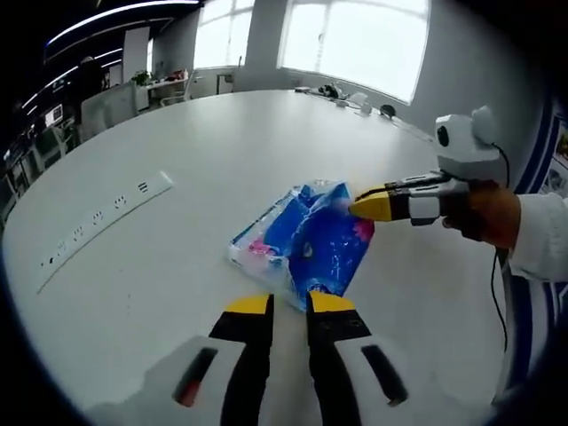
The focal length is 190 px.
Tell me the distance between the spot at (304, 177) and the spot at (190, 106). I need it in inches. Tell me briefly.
Around 23.5 inches.
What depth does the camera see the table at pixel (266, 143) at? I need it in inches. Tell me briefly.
About 13.4 inches from the camera.
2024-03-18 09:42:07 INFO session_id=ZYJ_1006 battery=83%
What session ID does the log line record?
The session ID is ZYJ_1006.
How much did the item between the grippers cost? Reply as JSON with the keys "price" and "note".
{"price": null, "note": "The price can't be told from the photo."}
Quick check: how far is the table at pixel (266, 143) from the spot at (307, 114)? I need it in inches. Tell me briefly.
12.4 inches
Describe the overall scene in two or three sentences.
A wide-angle view looks across a large white tabletop in a bright room with windows. Yellow-tipped gripper fingers reach in from the bottom, and another gripper device comes in from the right beside a person's arm. Desks and office equipment are visible in the background.
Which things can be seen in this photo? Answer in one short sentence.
A shiny blue plastic package, a white power strip, a white table, yellow-tipped grippers, a person's arm and bright windows are in view.
